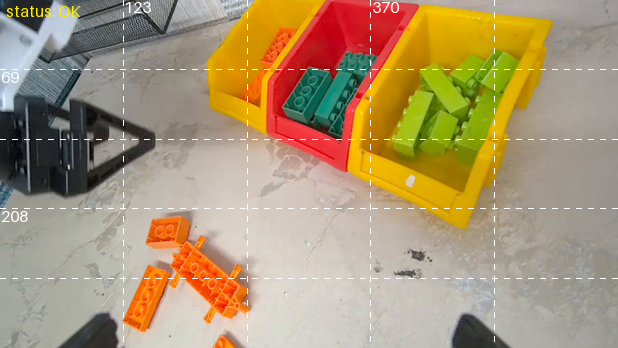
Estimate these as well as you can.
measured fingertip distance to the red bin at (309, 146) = 30.2 centimetres
